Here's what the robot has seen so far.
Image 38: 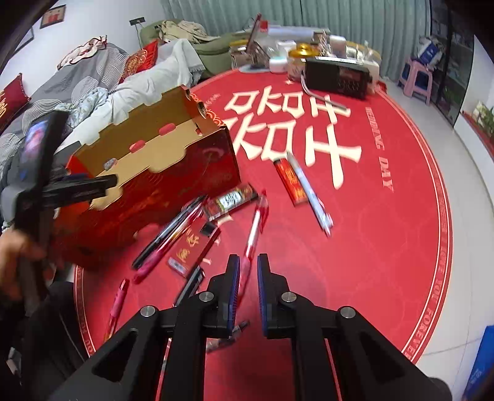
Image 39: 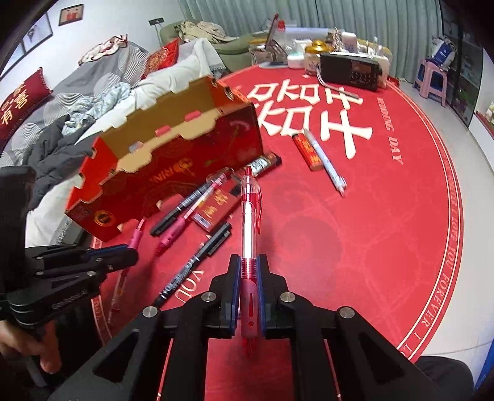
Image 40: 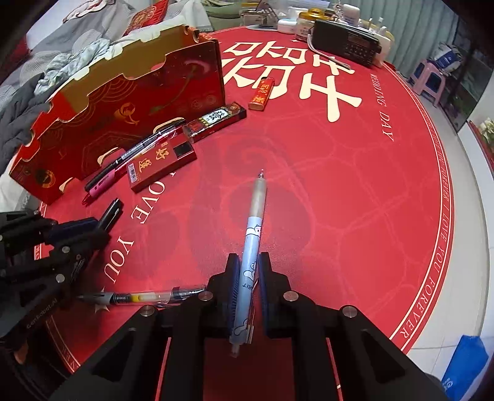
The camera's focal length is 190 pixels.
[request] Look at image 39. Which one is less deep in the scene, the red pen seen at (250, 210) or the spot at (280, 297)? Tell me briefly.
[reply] The spot at (280, 297) is closer to the camera.
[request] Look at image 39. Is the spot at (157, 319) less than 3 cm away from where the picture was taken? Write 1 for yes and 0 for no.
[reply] 0
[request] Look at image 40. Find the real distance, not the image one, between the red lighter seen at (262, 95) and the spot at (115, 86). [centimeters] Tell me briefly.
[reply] 16.3 cm
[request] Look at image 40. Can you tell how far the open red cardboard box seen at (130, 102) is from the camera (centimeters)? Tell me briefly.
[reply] Approximately 13.1 cm.
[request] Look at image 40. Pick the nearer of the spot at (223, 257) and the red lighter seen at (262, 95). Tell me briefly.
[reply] The spot at (223, 257) is nearer.
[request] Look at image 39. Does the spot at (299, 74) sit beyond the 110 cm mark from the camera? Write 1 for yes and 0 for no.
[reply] 0
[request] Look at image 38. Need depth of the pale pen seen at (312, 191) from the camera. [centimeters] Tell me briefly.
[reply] Around 21.9 cm.
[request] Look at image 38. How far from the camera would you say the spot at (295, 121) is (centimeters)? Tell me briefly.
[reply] 31.8 cm.
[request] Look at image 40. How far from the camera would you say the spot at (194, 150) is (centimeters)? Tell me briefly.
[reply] I'd estimate 16.1 cm.
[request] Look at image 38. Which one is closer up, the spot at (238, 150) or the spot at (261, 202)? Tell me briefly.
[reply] the spot at (261, 202)
